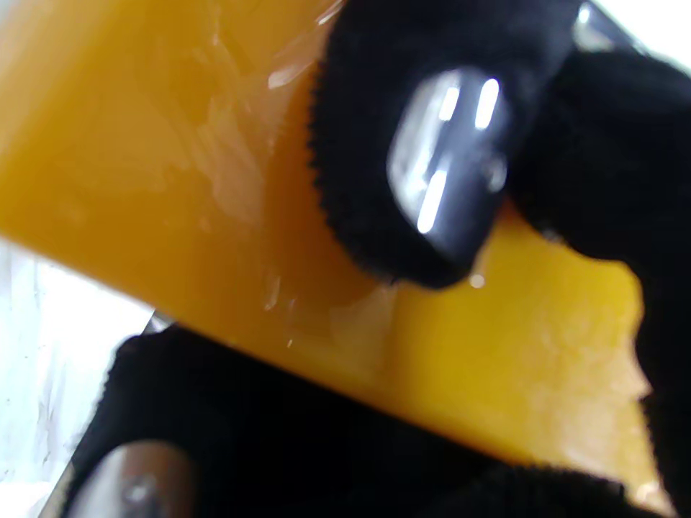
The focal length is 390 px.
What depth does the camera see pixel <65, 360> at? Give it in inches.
Around 13.6in

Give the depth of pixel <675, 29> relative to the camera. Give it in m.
Around 0.535m

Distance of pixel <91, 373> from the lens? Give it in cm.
Around 41.0cm

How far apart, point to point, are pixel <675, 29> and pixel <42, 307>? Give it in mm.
Around 803mm

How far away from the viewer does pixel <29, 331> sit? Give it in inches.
Around 10.8in

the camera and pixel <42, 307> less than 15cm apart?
No

